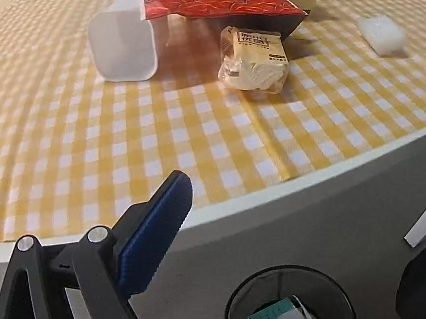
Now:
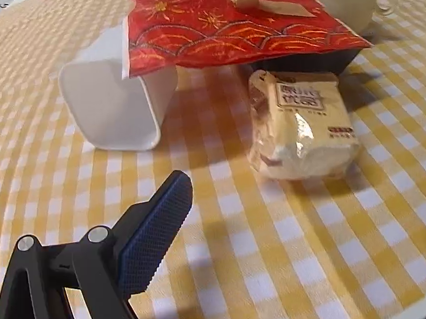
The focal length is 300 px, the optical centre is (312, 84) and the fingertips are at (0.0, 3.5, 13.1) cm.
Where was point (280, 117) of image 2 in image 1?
[239, 47]
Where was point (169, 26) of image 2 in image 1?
out of view
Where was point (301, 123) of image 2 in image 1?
[252, 52]
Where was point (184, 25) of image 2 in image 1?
out of view
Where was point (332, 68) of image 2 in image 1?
[278, 30]
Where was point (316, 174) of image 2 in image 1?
[261, 87]
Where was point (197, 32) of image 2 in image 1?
out of view
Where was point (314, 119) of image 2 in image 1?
[261, 50]
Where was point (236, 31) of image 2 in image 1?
out of view
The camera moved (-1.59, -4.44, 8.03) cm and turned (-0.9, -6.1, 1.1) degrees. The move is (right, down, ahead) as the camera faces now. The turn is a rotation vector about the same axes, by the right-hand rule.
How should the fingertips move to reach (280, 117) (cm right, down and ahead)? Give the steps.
Match in image 1: (239, 47)
Lens distortion: small
Corrected for the turn = (239, 47) rotated by (0.9, 6.1, -1.1) degrees = (271, 44)
Disparity in y = 44 − 117 = -73 px
Pixels from centre = 44 − 84 = -40 px
Depth = (focal length × move down − pixels from centre × move ahead) / disparity = (300 × (-4.44) − (-40) × 8.03) / (-73) = (-1332 − (-321.2)) / (-73) = -1010.8 / (-73) = 13.8 cm
Right of the camera = (x − centre x) × depth / focal length = (280 − 312) × 13.8 / 300 = -1.5 cm
Down from the camera = (y − centre y) × depth / focal length = (117 − 84) × 13.8 / 300 = 1.5 cm
From the fingertips = (right, down, depth) − fingertips = (-1.5, 1.5, 13.8) − (0.0, 3.5, 13.1) = (-1.5, -2.0, 0.7) cm
Between the fingers? maybe
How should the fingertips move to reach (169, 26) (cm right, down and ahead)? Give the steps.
Match in image 1: out of view, so can't triangulate
Estimated depth ≈ 14.3 cm
Right of the camera ≈ -7.5 cm
Down from the camera ≈ -3.0 cm
From the fingertips = (right, down, depth) − fingertips = (-7.5, -3.0, 14.3) − (0.0, 3.5, 13.1) = (-7.5, -6.5, 1.2) cm
Between the fingers? no
